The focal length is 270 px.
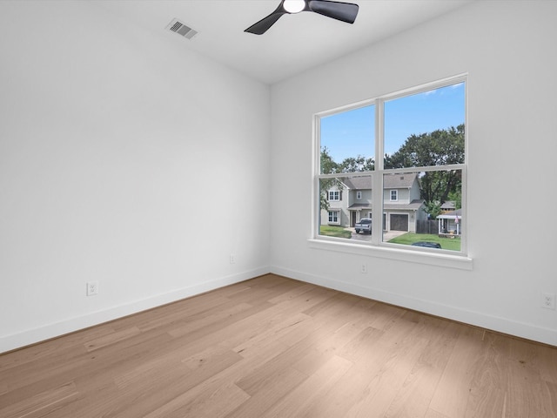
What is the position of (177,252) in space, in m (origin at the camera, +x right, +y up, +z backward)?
(-1.18, -0.51, -3.13)

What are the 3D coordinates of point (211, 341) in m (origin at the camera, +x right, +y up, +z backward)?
(-0.55, -1.10, -2.24)

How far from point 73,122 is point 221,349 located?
7.62 feet

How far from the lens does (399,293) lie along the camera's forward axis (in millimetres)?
2941

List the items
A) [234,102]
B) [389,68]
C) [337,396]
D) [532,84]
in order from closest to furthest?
[337,396] → [532,84] → [389,68] → [234,102]

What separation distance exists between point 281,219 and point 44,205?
275cm

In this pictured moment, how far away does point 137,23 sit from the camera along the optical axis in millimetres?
2734

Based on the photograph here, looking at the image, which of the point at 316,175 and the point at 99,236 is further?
the point at 316,175

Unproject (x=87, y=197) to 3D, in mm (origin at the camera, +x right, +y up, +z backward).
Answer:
(-1744, 107, -2463)

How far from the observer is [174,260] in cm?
310

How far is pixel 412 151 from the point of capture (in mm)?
2947

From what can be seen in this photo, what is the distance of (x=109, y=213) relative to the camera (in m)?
2.60

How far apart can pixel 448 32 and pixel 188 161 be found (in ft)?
9.82

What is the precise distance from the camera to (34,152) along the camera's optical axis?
7.18ft

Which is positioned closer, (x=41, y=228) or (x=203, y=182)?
(x=41, y=228)

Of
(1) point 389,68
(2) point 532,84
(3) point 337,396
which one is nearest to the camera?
(3) point 337,396

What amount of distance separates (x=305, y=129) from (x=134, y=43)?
7.24 ft

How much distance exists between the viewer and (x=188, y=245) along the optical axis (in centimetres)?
324

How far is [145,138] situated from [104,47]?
872 mm

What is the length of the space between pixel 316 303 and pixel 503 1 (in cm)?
331

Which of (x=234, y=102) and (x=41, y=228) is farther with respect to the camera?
(x=234, y=102)

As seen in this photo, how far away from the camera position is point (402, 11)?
8.42 ft

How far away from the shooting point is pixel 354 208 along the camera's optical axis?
11.3ft
